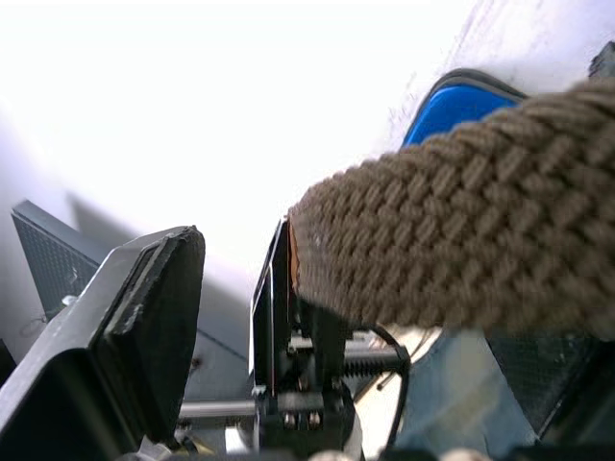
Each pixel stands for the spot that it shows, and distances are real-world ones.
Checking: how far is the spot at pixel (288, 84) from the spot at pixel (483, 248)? 74.7 centimeters
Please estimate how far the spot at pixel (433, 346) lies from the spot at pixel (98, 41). 95.0 centimeters
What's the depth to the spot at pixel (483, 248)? 5.9 centimeters
